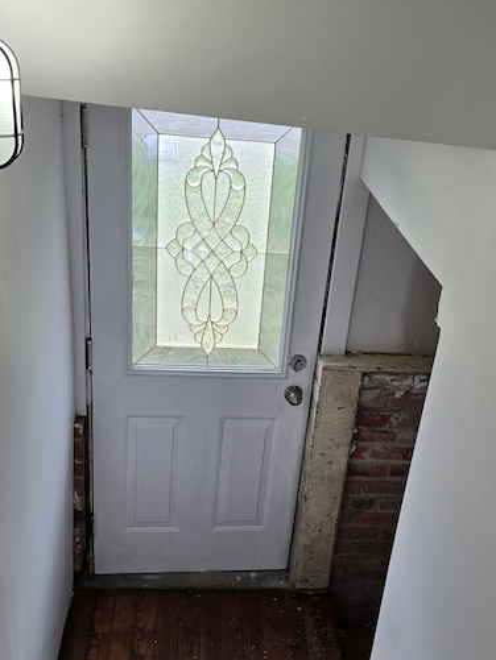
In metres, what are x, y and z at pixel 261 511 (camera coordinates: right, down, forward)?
(0.06, 0.74, 2.87)

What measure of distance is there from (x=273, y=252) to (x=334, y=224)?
0.22m

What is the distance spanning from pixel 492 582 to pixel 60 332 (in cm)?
148

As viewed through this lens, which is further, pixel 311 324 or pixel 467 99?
pixel 311 324

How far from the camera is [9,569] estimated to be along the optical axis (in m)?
1.63

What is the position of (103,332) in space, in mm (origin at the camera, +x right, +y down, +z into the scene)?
(-493, 13, 2511)

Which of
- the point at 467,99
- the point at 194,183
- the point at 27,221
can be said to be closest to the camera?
the point at 467,99

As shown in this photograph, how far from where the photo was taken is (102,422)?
2.65m

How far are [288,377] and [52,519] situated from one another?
0.95 m

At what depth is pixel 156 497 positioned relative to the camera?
2.79 metres

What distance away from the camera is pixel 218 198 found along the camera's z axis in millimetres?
2329

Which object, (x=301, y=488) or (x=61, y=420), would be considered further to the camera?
(x=301, y=488)

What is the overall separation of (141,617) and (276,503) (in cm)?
68

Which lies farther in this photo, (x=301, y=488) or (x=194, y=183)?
(x=301, y=488)

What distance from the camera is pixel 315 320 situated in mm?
2547

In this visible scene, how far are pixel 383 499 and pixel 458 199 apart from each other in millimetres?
1586

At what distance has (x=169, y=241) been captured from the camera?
2.38 metres

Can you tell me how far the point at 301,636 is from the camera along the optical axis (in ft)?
9.03

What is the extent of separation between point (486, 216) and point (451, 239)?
0.58 feet

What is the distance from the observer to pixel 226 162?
7.52 feet

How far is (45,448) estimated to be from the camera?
204cm

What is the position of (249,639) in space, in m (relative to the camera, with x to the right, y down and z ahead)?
(0.01, 1.20, 2.72)

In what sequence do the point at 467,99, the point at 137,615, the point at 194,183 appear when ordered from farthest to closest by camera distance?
1. the point at 137,615
2. the point at 194,183
3. the point at 467,99
